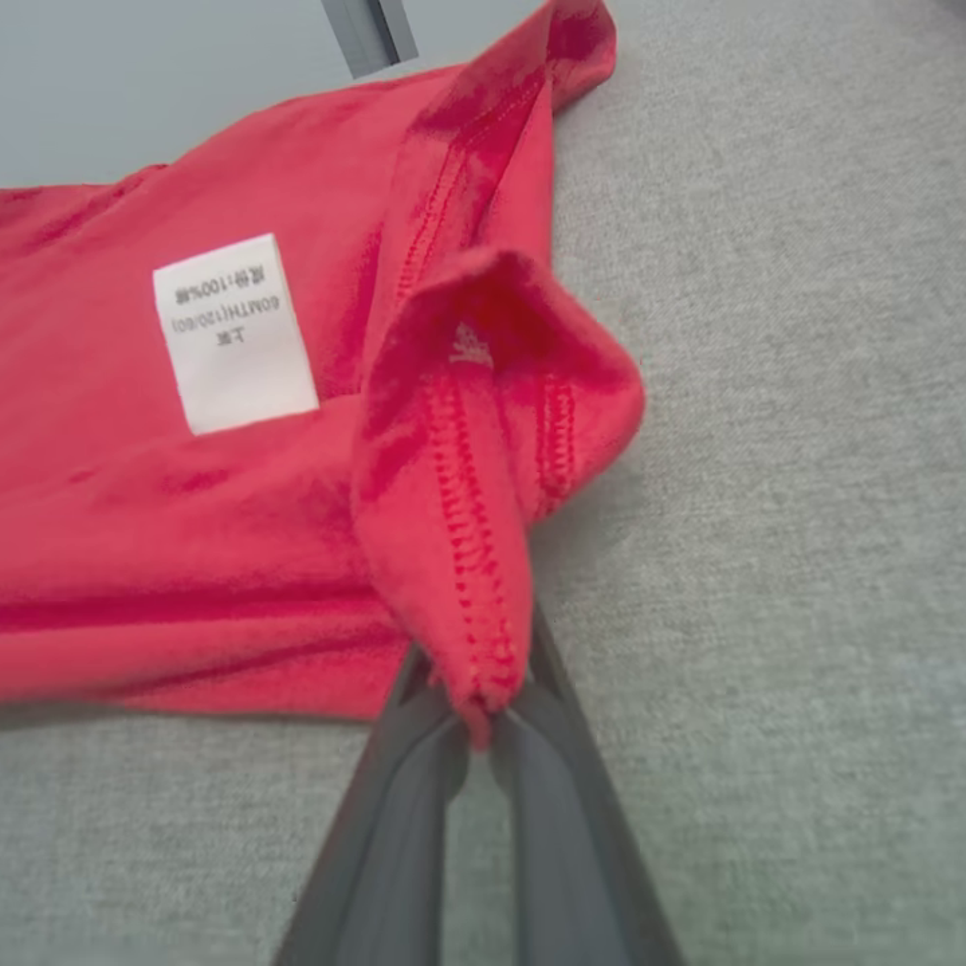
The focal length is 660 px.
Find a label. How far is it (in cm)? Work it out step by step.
Location: (227, 310)
Edge pixels: (210, 252), (256, 422)
Span in pixels = √((256 - 210)² + (422 - 252)²) = 176 px
Actual span ≈ 3.3 cm
Distance = focal length × actual span / span in pixels = 660 × 3.3 / 176 = 12.4 cm
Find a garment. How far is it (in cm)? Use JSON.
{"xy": [0, 541], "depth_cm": 14.4}
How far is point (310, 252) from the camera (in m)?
0.185
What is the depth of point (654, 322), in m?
0.140
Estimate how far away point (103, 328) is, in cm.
20.8
